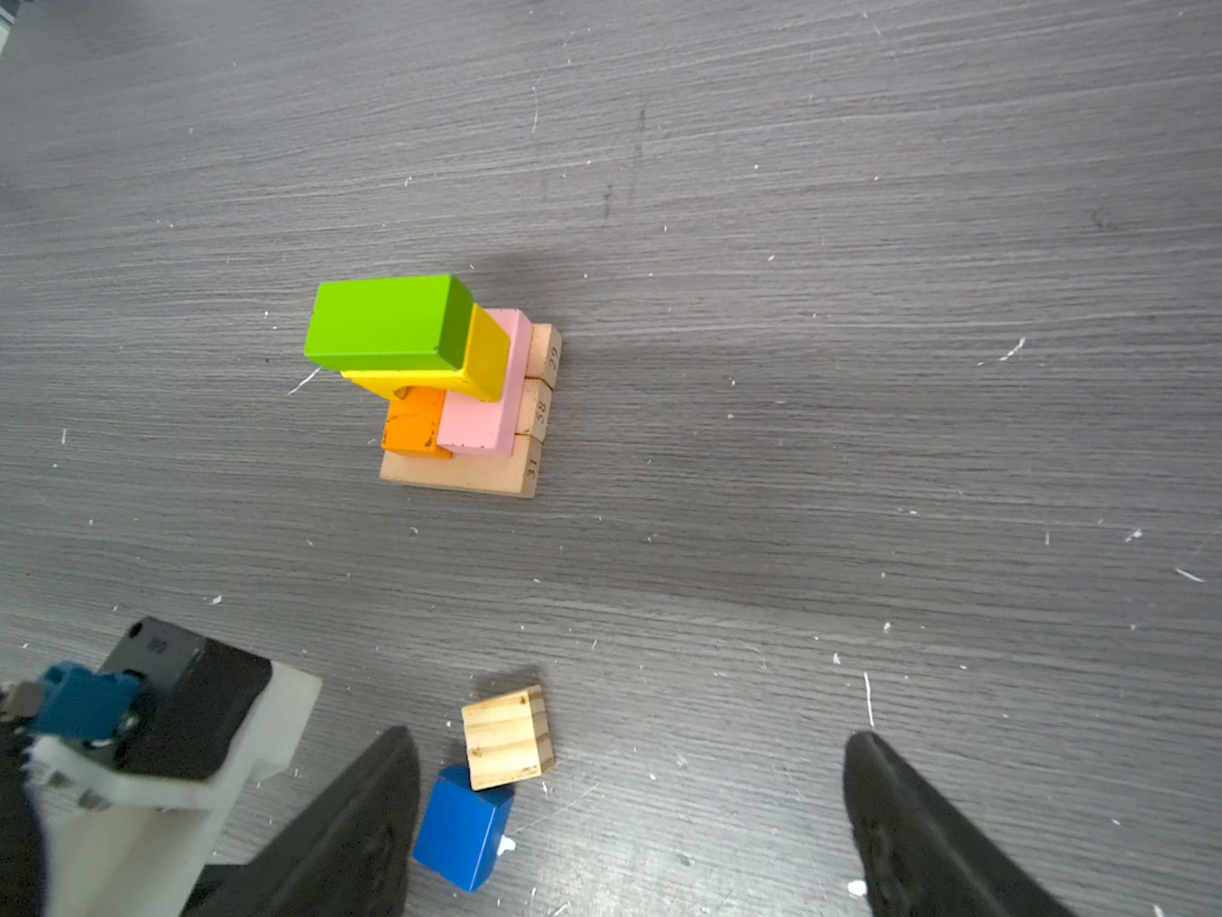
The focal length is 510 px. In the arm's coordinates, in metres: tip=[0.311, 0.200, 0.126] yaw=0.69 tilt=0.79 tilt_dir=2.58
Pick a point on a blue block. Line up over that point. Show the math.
Blue block: pixel (461, 827)
Spot straight below the gripper: (715, 680)
Offset right in the image ≈ -0.096 m
Offset up in the image ≈ -0.050 m
Image right, in the arm's axes = (cos(yaw), sin(yaw)) = (cos(0.69), sin(0.69)) = (0.771, 0.637)
Image up, in the arm's axes = (-sin(yaw), cos(yaw)) = (-0.637, 0.771)
Move = offset right * image right + offset up * image up = -0.096 * (0.771, 0.637) + (-0.050) * (-0.637, 0.771) = (-0.042, -0.100) m
New position = tip + move = (0.311, 0.200) + (-0.042, -0.100) = (0.269, 0.100) m
Distance to move = sqrt((-0.042)^2 + (-0.100)^2) = 0.108 m
Lined up before moving (within 0.02 m)? 0.108 >= 0.02, so no
